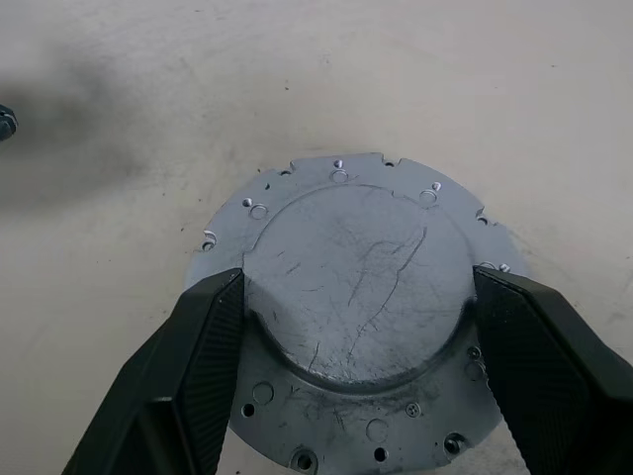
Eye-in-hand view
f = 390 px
Depth of the surface at (369, 305) from the viewer?
It's 9 centimetres away.
Which of the two, the surface at (145, 148) or the surface at (284, 309), is further from the camera?
I'd go with the surface at (145, 148).
Depth to the lid seen at (355, 287), please.
10 centimetres, roughly.
Give me the range from the camera to the surface at (381, 349).
Roughly 9 centimetres.
